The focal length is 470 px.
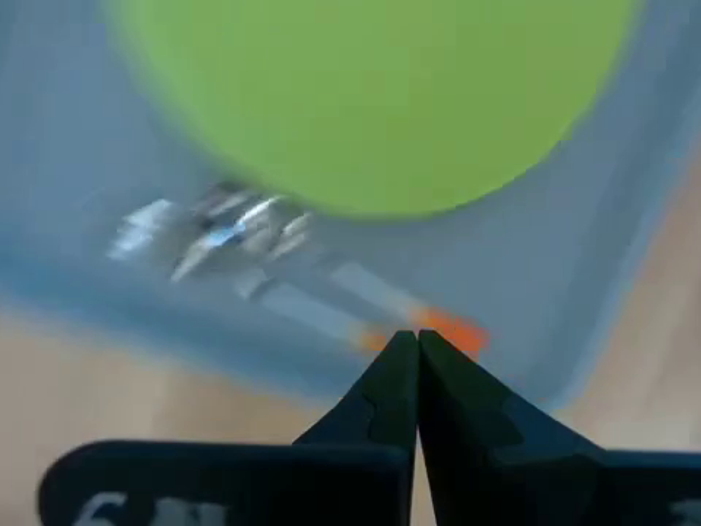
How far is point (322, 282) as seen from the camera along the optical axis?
0.261 meters

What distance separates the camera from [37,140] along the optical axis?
0.763 ft

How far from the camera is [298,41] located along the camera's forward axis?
8.93 inches

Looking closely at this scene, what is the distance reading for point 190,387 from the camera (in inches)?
10.41

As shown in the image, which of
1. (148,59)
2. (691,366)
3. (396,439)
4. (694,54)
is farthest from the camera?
(691,366)

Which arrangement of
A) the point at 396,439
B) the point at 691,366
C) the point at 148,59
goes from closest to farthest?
the point at 396,439 < the point at 148,59 < the point at 691,366

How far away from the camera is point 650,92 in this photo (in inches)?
10.24

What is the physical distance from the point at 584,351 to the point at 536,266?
55 mm

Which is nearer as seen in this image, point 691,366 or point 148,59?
point 148,59

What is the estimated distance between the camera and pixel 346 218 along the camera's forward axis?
0.836ft

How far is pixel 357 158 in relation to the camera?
0.765ft

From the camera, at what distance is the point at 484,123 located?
0.239m

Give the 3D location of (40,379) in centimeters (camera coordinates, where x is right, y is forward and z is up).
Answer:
(-16.5, 25.4, -6.2)

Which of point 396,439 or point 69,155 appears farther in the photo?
point 69,155

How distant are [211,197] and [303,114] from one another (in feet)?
0.210

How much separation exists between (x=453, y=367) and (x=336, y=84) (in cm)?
18.4

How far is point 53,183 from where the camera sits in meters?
0.237

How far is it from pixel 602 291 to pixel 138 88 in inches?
10.58

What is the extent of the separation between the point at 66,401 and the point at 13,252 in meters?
0.084

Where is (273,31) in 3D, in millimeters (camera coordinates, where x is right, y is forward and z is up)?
(-36, 225, 109)

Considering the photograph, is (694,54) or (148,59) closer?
(148,59)

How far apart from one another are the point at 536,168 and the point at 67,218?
0.817 ft

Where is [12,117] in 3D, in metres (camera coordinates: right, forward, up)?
(-0.161, 0.229, 0.069)
